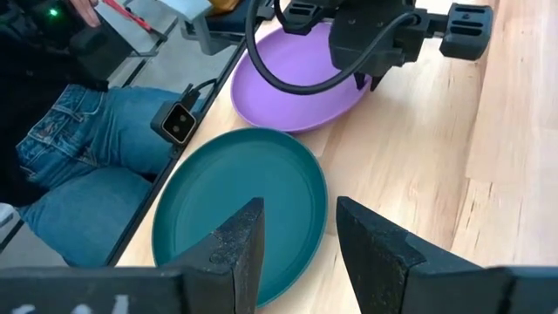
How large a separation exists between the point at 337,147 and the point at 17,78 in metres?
0.604

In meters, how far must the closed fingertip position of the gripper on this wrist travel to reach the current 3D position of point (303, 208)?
0.184

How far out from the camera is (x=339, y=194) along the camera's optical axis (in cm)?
29.0

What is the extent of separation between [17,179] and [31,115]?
0.127 meters

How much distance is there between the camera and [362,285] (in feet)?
0.268

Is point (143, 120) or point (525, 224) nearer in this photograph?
point (525, 224)

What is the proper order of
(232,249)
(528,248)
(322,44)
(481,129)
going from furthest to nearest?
(322,44) > (481,129) > (528,248) > (232,249)

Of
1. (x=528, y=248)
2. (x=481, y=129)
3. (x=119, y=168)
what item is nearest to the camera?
(x=528, y=248)

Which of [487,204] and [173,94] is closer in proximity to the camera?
[487,204]

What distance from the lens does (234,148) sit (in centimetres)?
35.4

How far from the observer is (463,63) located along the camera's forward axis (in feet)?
1.043

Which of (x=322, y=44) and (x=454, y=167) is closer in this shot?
(x=454, y=167)

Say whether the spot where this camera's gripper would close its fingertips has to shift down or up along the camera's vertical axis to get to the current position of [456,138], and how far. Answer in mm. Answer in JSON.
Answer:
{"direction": "up", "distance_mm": 39}

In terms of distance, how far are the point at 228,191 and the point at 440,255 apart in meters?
0.284

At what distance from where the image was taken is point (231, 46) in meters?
1.938

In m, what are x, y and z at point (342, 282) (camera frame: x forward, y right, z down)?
(0.249, 0.058, 0.109)

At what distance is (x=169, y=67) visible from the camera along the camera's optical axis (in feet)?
6.882

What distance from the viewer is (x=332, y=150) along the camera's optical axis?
318mm

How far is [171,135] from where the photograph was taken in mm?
376

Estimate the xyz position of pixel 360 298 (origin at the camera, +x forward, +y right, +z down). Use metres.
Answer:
(0.084, 0.025, 0.042)

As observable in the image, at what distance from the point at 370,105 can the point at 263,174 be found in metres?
0.150

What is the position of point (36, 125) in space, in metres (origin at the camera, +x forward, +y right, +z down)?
(0.536, -0.464, -0.065)

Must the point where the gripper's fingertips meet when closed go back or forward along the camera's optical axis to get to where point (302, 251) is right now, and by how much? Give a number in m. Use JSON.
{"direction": "forward", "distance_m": 0.156}

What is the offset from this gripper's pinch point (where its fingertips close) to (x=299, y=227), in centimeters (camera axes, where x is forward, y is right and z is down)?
(17.1, 1.1, 4.9)

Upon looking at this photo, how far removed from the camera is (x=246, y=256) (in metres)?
0.069

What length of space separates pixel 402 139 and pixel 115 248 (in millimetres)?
361

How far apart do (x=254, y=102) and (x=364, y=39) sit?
0.197 meters
